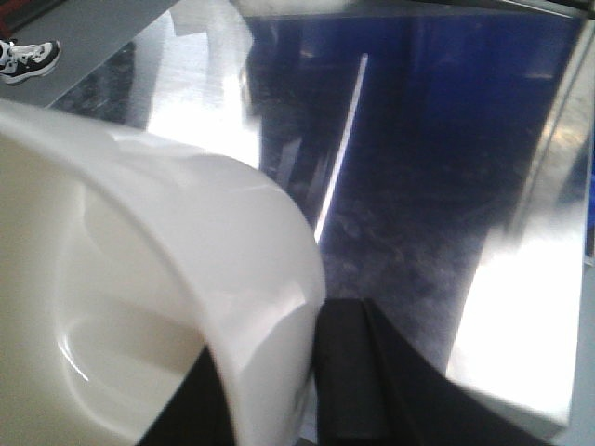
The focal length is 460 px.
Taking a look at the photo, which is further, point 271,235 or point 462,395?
point 271,235

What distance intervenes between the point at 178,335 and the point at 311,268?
0.070m

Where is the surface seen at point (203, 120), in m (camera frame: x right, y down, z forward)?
(-0.100, -0.092, 0.491)

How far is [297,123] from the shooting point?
50.3cm

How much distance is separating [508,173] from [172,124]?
337 mm

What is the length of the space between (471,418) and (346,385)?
2.4cm

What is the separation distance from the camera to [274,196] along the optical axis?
12.5 centimetres

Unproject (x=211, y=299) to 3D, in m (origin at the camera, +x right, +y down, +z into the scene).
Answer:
(-0.015, 0.016, 0.078)

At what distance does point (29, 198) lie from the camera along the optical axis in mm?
147

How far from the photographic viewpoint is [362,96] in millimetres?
522

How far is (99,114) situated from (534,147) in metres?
0.440

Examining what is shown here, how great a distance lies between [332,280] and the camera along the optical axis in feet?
1.090

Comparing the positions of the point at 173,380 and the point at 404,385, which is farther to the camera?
the point at 173,380

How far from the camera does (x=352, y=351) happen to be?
0.309ft

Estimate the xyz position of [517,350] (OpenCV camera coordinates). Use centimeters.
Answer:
(13.6, 8.9, 28.7)

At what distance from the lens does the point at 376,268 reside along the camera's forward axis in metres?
0.339

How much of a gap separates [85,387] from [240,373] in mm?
111

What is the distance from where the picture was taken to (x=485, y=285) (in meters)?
0.323

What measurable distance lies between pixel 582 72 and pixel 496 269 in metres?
0.308

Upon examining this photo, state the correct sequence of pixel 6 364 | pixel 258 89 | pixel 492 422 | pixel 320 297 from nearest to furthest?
pixel 492 422 → pixel 320 297 → pixel 6 364 → pixel 258 89

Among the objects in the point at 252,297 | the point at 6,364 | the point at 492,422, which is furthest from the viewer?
the point at 6,364

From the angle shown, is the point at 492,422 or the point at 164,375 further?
the point at 164,375

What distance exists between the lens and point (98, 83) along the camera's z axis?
0.540 meters
